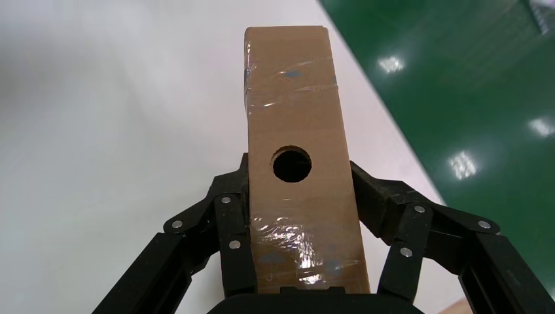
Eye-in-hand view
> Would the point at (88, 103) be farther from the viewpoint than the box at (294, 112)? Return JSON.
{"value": true}
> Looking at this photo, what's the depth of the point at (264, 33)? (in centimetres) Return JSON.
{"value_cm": 16.3}
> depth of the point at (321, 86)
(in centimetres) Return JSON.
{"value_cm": 15.0}
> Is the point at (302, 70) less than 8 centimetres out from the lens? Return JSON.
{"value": false}
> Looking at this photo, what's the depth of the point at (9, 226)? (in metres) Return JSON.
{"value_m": 0.329}
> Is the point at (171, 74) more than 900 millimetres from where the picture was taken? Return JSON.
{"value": false}
